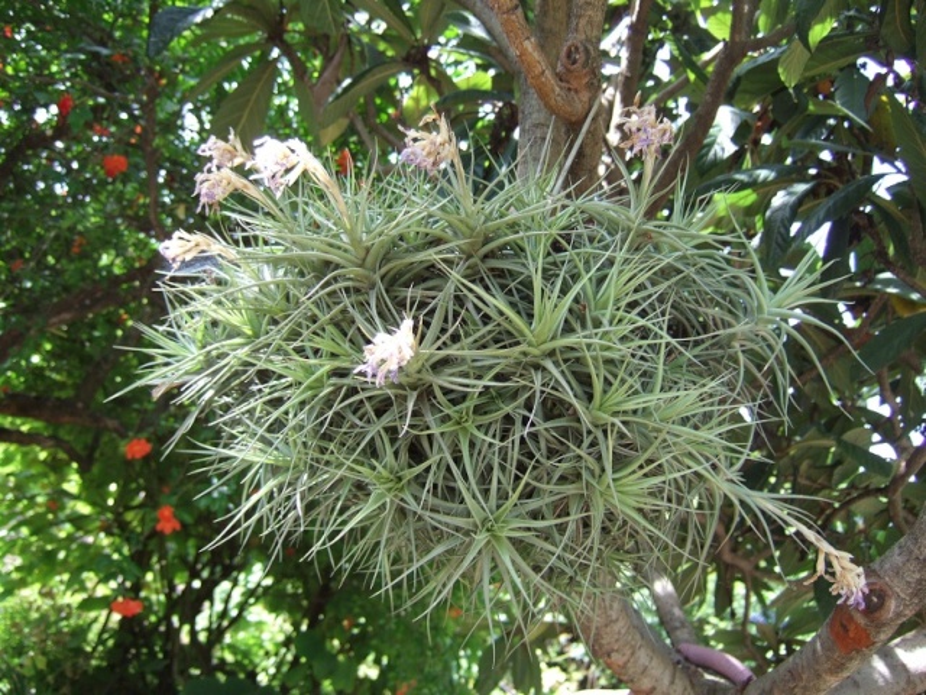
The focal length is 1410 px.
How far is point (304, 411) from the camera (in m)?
0.833
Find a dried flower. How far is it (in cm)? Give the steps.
Location: (841, 569)
Edges: (800, 524), (864, 605)
Apparent span = √((864 - 800)² + (605 - 524)²) = 103 px
Physical span ≈ 6.3 cm
Distance from the camera = focal length × physical span / apparent span = 1410 × 6.3 / 103 = 86.2 cm
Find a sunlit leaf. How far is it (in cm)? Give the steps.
Location: (248, 104)
Edges: (224, 136), (275, 61)
Apparent span = √((275 - 224)² + (136 - 61)²) = 91 px
Physical span ≈ 8.7 cm
Distance from the camera = focal length × physical span / apparent span = 1410 × 8.7 / 91 = 134.8 cm
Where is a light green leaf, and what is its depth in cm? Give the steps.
Location: (838, 204)
Edges: (795, 236), (883, 174)
Apparent span = √((883 - 795)² + (236 - 174)²) = 108 px
Physical span ≈ 8.6 cm
Distance from the camera = focal length × physical span / apparent span = 1410 × 8.6 / 108 = 112.3 cm
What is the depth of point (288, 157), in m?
0.830
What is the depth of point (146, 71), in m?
1.715
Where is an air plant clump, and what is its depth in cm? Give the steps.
Location: (478, 377)
Edges: (148, 330), (860, 574)
Apparent span = √((860 - 148)² + (574 - 330)²) = 753 px
Physical span ≈ 45.5 cm
Distance from the camera = focal length × physical span / apparent span = 1410 × 45.5 / 753 = 85.2 cm
